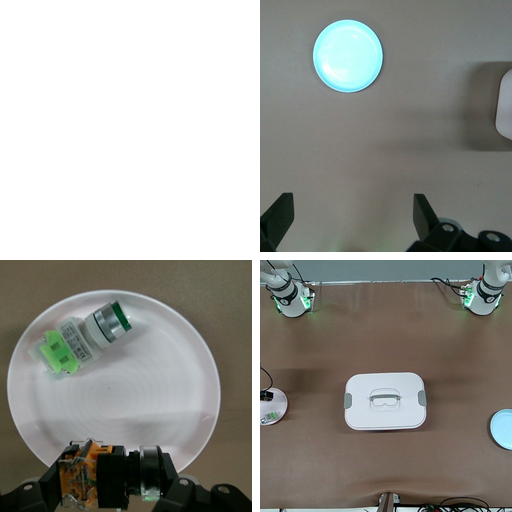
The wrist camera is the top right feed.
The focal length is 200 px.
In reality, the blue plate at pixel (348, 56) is 0.188m wide.
